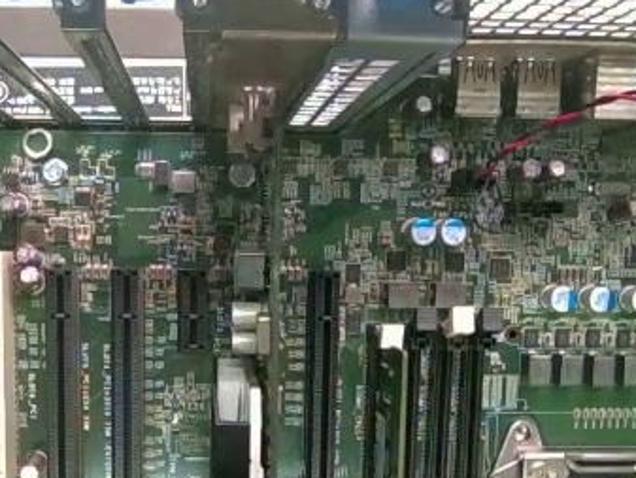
The distance between the lens and point [21, 48] is 5 inches.
The depth of point [416, 227] is 9 inches.
Relative to the camera, point [219, 269] sits at a depth of 9 inches.
The distance from point [102, 344] to point [416, 227] is 4 inches.
In this image, the depth of point [102, 344] is roughly 9 inches.
The depth of point [351, 458] is 9 inches.
Point [87, 208] has a depth from the camera of 9 inches.
The Euclidean distance from point [87, 208] to point [219, 269] measures 2 inches.
